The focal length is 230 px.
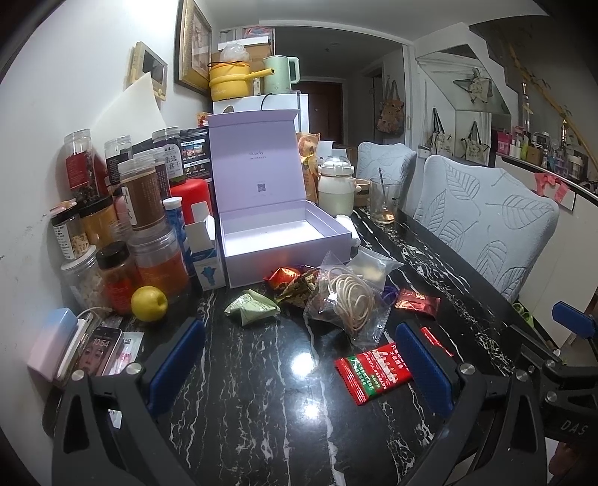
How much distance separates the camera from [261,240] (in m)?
0.51

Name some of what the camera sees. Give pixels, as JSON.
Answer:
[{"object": "open lilac box", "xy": [277, 239]}]

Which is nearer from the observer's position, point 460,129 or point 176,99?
point 176,99

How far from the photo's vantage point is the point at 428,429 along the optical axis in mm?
146

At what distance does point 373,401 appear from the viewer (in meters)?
0.19

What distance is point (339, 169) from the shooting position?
531 mm

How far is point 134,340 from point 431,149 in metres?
2.41

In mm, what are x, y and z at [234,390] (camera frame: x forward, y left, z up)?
(205, 66, -146)

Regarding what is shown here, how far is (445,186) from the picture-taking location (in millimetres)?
534

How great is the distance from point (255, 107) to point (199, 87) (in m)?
0.32

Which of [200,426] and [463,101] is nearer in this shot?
[200,426]

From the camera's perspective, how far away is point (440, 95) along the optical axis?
155.8cm

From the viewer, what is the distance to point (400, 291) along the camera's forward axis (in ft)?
1.09

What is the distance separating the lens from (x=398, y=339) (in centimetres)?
10.4

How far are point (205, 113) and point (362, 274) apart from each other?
960mm

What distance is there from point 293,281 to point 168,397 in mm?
240

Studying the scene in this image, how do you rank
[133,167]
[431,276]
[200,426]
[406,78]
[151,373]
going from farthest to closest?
[406,78] > [431,276] > [133,167] > [200,426] > [151,373]

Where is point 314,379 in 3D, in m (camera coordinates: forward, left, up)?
(0.218, -0.018, -0.135)
